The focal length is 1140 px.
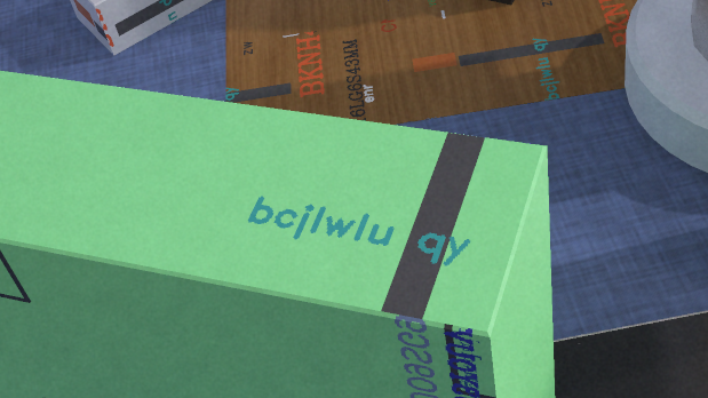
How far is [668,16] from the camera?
0.542 m

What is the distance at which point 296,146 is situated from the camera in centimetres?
29.5

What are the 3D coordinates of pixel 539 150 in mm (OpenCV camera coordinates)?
(46, -12, 282)

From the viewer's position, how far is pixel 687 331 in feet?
1.508

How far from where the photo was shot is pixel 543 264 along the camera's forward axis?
0.307 metres

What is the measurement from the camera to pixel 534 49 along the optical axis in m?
0.591

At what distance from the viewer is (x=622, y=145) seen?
54.0 cm

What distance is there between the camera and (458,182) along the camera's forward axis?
27.9cm

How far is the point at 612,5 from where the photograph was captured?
1.986 feet

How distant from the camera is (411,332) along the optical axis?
25.8 centimetres

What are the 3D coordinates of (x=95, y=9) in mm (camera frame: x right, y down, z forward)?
(-139, -101, 612)
